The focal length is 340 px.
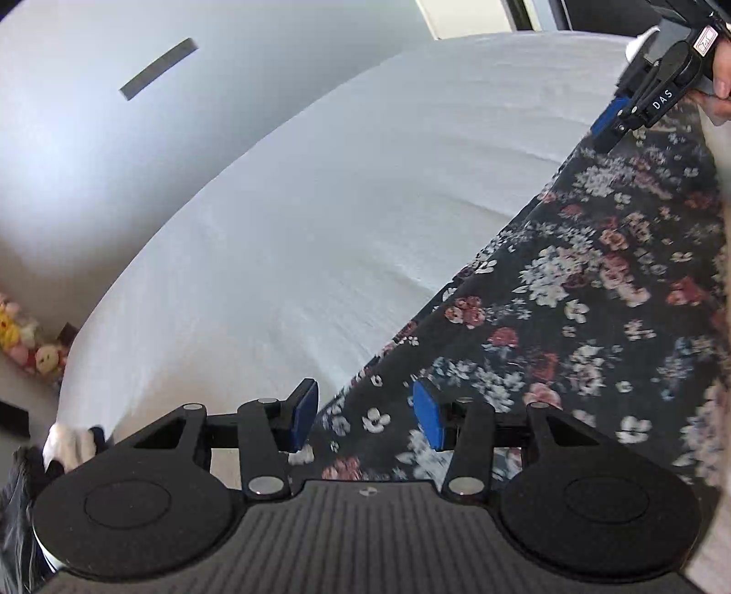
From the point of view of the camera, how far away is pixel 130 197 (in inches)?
52.16

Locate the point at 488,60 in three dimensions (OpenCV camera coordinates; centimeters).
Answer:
(27.2, -55.1, 58.7)

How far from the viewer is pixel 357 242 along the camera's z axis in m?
0.346

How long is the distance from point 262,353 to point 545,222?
0.275 meters

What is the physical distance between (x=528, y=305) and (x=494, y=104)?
0.390 m

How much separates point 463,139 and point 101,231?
5.686ft

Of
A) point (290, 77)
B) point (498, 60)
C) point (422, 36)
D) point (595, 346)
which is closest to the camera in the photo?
point (595, 346)

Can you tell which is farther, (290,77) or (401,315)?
(290,77)

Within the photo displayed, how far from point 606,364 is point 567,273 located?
0.074 m

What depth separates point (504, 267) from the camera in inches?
9.30

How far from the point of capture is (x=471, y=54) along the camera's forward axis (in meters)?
0.660

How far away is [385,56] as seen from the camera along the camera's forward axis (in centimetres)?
169.4

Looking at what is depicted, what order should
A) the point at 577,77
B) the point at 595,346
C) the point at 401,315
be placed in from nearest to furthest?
the point at 595,346
the point at 401,315
the point at 577,77

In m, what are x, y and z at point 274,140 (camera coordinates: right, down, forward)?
(-0.248, -0.432, 0.798)

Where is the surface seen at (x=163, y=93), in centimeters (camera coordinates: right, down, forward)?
(-99.1, -102.0, 118.7)

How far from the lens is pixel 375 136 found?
51.2 centimetres

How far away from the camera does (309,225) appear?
414mm

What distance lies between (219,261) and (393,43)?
6.621 feet

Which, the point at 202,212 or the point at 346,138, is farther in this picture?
the point at 202,212

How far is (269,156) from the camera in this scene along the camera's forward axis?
70.7cm

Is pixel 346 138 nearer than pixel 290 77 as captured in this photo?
Yes

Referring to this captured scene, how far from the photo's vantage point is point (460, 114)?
44.6 centimetres

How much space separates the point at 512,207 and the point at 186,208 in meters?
0.829
